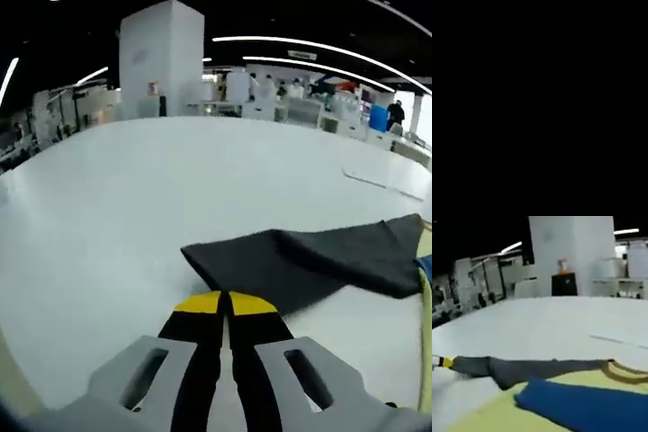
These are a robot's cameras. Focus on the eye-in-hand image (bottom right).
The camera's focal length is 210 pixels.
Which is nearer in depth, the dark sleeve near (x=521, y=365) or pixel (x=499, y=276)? The dark sleeve near (x=521, y=365).
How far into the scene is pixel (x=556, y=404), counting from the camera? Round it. Roughly 1 ft.
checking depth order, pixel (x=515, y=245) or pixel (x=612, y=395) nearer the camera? Pixel (x=612, y=395).
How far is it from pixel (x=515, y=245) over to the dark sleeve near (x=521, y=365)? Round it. Roughly 20 ft.
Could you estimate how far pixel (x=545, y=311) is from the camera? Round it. Roughly 4 ft.
